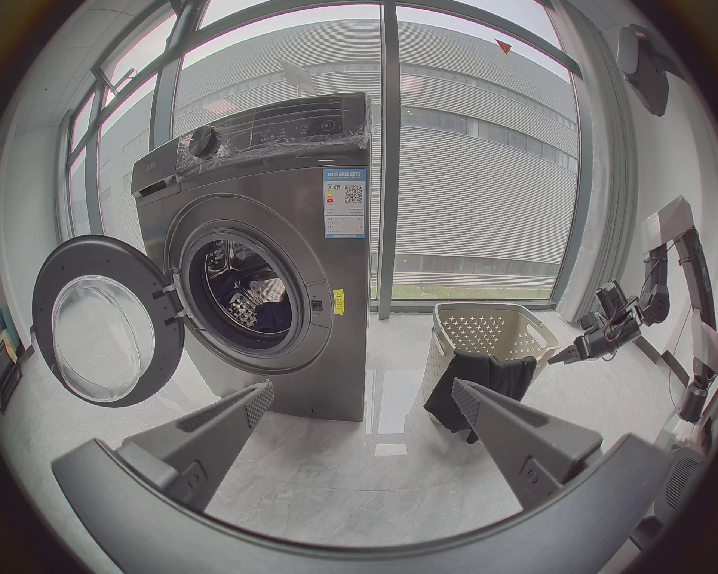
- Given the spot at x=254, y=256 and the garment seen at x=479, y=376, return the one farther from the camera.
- Looks like the spot at x=254, y=256.
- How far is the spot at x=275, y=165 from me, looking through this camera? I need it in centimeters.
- 26 cm, roughly.
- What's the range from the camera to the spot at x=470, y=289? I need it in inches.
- Around 48 in.
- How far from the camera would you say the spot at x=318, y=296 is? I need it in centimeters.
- Approximately 37 cm.
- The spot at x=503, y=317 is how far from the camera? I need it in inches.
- That's 24 in.
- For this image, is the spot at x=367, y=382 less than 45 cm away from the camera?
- nope
